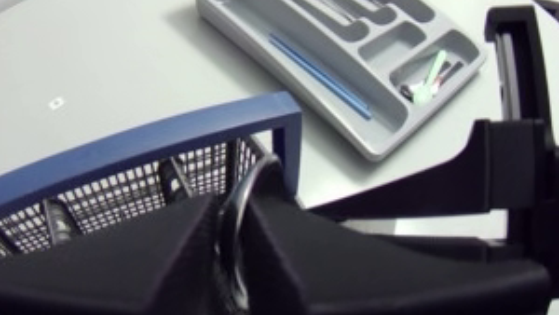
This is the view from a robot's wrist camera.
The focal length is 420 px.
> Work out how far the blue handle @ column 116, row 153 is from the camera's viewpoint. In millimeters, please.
173 mm
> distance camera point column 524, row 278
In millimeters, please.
46 mm
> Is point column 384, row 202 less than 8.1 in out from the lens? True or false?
True
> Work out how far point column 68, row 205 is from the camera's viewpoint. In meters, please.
0.302 m
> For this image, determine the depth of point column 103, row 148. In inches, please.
6.8 in
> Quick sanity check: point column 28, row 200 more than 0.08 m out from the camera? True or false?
True
